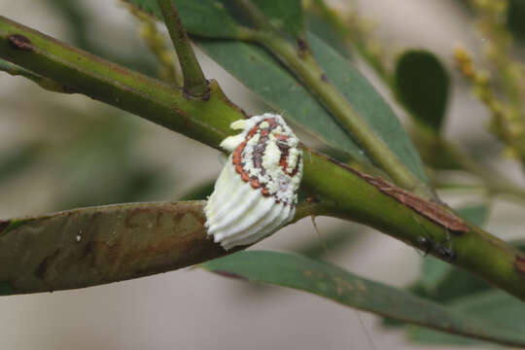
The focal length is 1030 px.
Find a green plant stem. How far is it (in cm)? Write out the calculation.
Pixel: (344, 112)
Opposite edges: (264, 32), (426, 197)
Apparent size = sqrt((426 - 264)^2 + (197 - 32)^2) = 231 px
Actual size: about 1.7 cm
Depth = focal length * actual size / apparent size = 1030 * 1.7 / 231 = 7.6 cm
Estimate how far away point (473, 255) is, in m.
0.07
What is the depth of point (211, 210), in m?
0.07
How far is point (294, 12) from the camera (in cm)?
8.0
